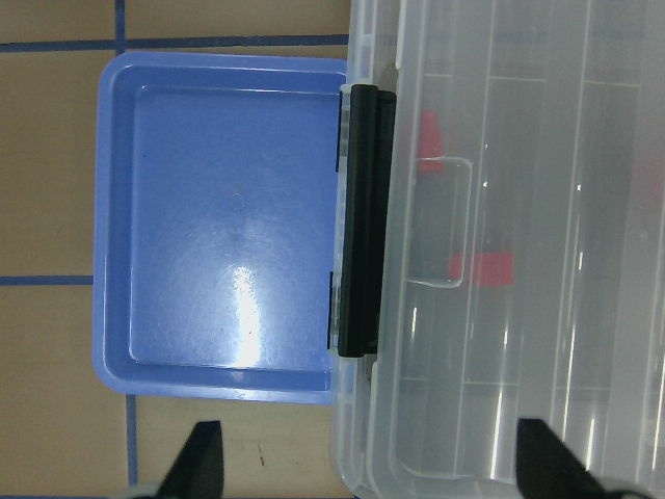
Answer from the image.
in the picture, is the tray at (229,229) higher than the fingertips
Yes

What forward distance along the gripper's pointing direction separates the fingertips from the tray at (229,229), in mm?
331 millimetres

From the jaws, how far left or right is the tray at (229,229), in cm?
Left 12.0 centimetres

